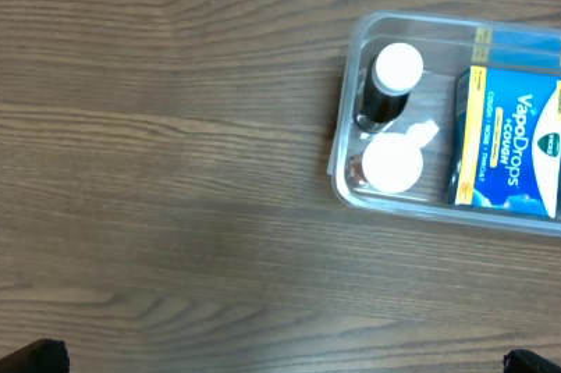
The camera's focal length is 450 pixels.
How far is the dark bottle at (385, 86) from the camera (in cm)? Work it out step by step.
True span ≈ 2.9 cm
Edges: (367, 76), (406, 97)
Apparent span = √((406 - 367)² + (97 - 76)²) = 44 px
Depth = focal length × true span / apparent span = 450 × 2.9 / 44 = 29.7 cm
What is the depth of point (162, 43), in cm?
40.0
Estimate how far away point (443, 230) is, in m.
0.40
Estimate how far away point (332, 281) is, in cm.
40.3
